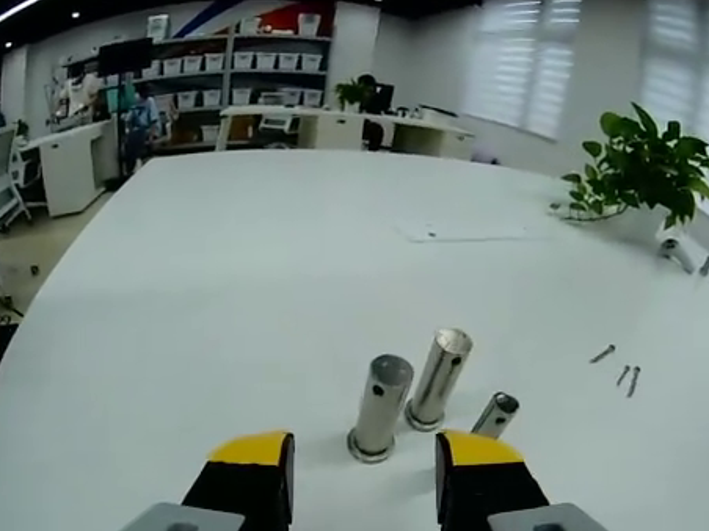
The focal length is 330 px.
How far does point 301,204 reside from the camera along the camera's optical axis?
489mm

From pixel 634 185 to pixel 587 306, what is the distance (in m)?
0.509

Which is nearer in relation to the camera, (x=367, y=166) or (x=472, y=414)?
(x=472, y=414)

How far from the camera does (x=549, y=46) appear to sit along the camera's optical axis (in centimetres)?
230.3

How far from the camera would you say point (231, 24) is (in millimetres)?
3715

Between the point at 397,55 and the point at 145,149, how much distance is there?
402.5cm

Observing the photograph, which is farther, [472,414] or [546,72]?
[546,72]

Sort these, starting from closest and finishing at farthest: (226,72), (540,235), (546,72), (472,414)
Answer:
1. (472,414)
2. (540,235)
3. (546,72)
4. (226,72)

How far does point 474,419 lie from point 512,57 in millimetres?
3890

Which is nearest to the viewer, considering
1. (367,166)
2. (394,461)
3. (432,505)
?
(432,505)

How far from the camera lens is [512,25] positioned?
2680mm

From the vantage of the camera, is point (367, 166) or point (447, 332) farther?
point (367, 166)

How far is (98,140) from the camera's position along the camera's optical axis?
2.461 m

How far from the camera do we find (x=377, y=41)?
4.453 metres

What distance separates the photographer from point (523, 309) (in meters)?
0.306

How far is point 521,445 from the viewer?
16.8 centimetres

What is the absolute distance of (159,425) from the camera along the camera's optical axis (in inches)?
6.06

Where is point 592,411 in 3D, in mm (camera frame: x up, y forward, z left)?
(-109, 190, -184)

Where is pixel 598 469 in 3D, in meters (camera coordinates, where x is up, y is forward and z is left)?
(-0.132, 0.144, -0.163)

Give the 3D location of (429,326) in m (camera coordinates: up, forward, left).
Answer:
(-0.050, 0.268, -0.062)

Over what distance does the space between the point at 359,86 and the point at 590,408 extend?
3.296 meters

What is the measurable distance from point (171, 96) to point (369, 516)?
512.7 cm

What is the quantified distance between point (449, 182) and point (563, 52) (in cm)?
289.7
